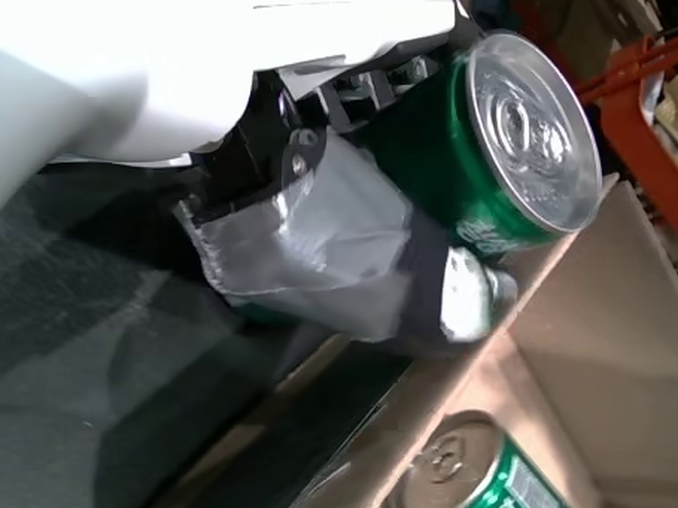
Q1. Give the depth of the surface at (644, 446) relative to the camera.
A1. 29.4 centimetres.

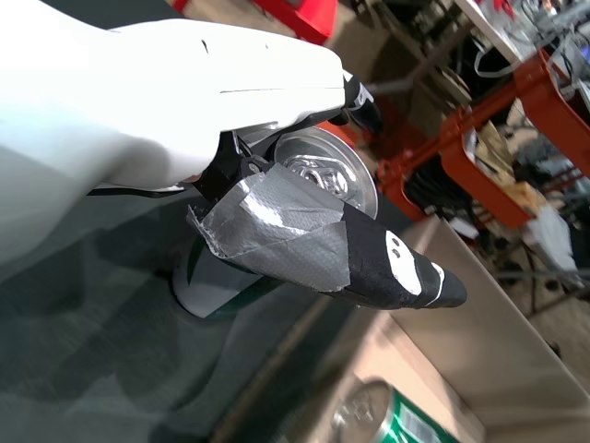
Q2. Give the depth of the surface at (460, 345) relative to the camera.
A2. 29.0 centimetres.

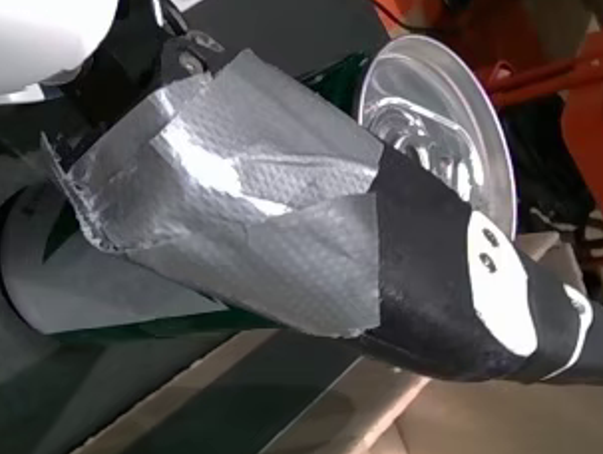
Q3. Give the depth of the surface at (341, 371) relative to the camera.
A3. 20.8 centimetres.

